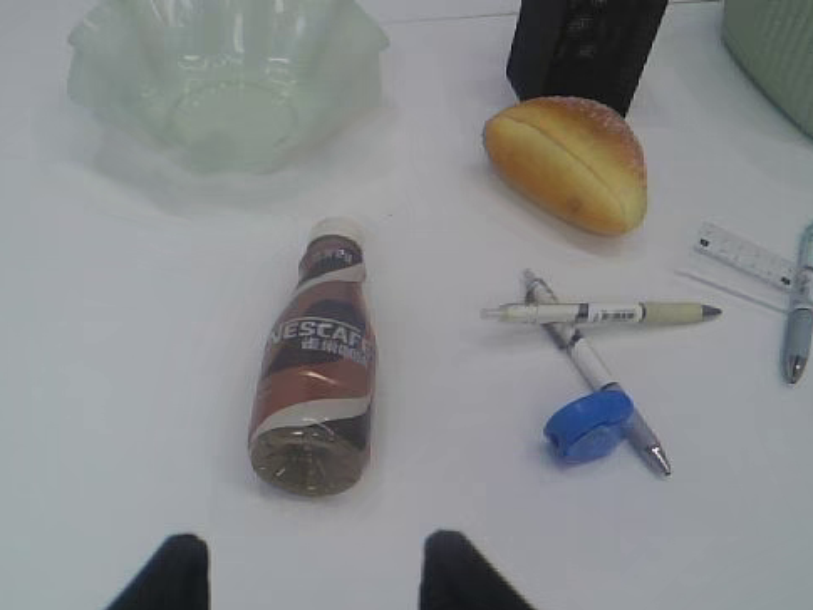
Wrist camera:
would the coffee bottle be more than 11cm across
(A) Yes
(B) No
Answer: (B) No
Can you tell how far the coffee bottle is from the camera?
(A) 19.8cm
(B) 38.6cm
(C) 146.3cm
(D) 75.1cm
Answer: (B) 38.6cm
